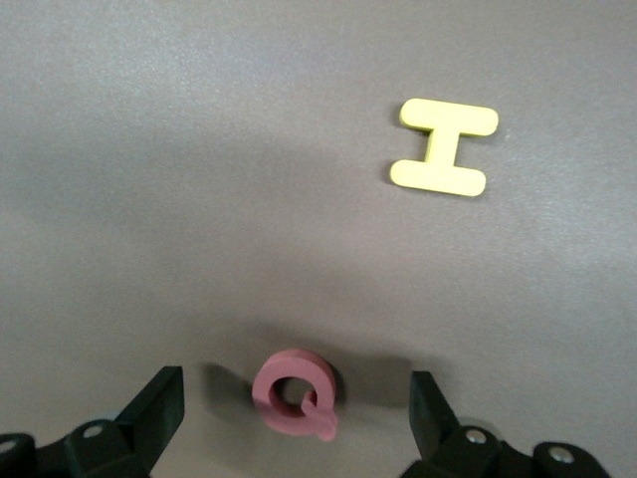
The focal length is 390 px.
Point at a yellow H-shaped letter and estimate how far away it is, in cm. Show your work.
Position in the image: (448, 119)
Edges: (437, 190), (450, 102)
Span in the image = √((450 - 437)² + (190 - 102)²) = 89 px
Real span ≈ 2.9 cm
Distance = focal length · real span / span in the image = 390 · 2.9 / 89 = 12.7 cm
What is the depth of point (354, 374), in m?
0.15
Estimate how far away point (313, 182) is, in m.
0.14
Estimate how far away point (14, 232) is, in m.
0.16
